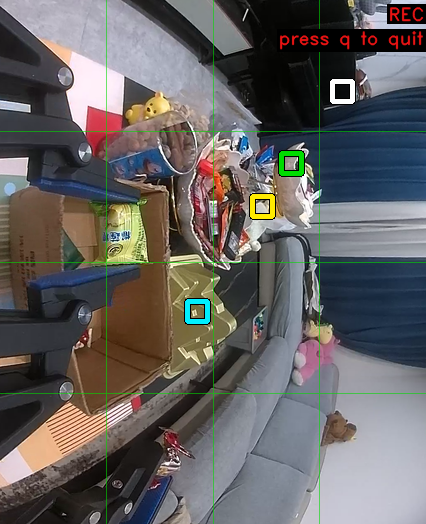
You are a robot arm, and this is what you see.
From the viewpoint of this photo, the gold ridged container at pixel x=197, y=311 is 39 cm away.
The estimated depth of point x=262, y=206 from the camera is 83 cm.
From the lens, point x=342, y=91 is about 184 cm away.
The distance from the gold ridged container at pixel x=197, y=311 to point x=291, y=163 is 34 cm.
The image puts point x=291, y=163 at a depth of 48 cm.
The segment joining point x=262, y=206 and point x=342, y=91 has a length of 207 cm.
